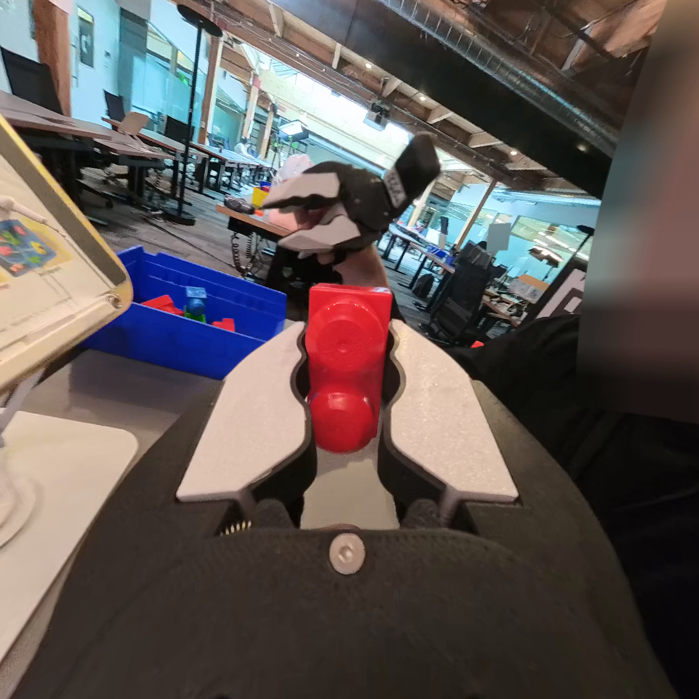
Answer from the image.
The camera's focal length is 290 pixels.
(1) Work out how far the blue bin at [177, 340] is from the red block at [346, 363]. Give it in centimetres. Digits only.
Solution: 40.3
(2) Looking at this photo, what's the depth of the grey table at [125, 389], in centimetres? Digits only.
Solution: 39.1
(3) Order the blue block at [196, 302] and the red block at [346, 363] by distance to the camera: which is closest?
Solution: red block
(4) Compute the depth of the framed instruction sheet at [41, 261] in camera coordinates. Give it in centimetres. Digits only.
Solution: 22.3
(5) Is the blue bin at [177, 340] less than 100 centimeters away from where the picture was taken? Return a boolean.
Solution: True
(6) What is the distance between the camera and the spot at [429, 76], in centimetres? Digits only.
Solution: 339.2
